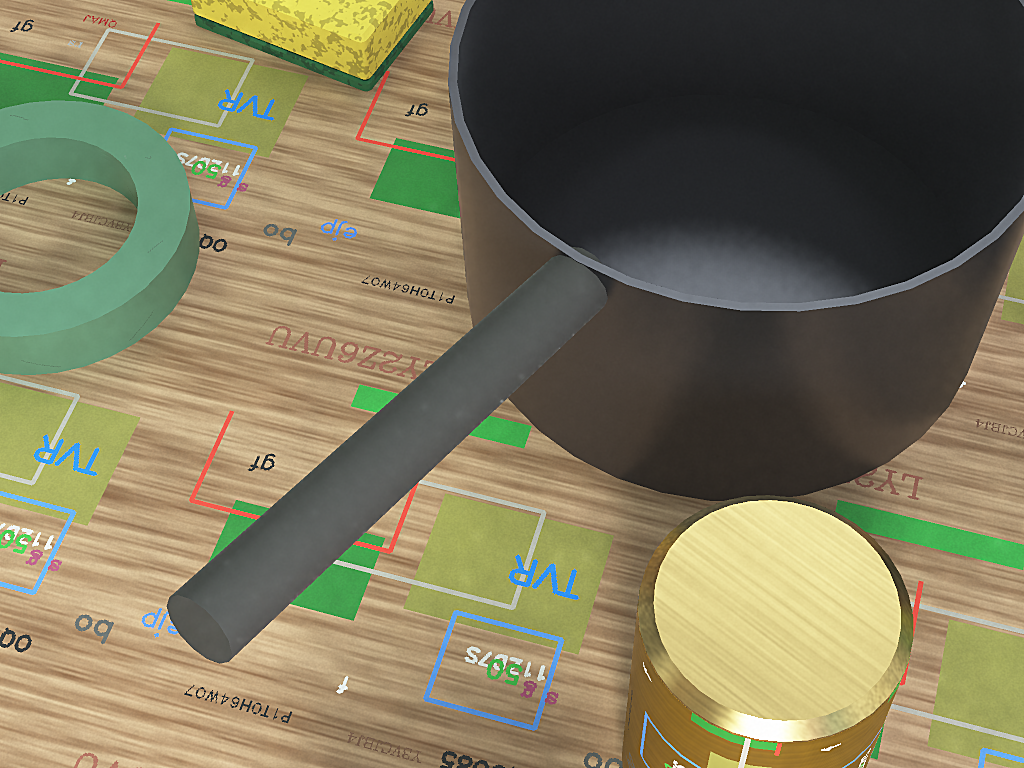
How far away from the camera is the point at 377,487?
0.47m

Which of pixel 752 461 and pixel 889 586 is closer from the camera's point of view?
pixel 889 586

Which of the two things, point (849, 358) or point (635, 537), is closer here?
point (849, 358)

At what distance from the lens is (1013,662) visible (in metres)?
0.59

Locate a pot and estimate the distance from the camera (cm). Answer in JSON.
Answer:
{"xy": [699, 204], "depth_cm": 69.3}

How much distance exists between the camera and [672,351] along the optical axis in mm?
551

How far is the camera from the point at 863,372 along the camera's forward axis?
0.56 metres

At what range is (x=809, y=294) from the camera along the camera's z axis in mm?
668

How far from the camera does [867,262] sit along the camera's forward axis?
676 mm

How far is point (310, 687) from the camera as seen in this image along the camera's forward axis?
22.96 inches

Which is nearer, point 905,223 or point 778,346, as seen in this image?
point 778,346

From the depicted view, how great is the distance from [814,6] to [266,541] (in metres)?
0.34

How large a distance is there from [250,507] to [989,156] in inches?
11.56

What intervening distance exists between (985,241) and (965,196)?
5.40 inches

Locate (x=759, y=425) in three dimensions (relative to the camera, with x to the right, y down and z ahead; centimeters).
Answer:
(8.1, 1.4, 57.9)

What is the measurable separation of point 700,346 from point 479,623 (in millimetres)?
125

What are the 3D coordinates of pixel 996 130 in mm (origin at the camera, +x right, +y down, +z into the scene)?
(173, -90, 634)

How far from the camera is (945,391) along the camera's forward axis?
620 mm
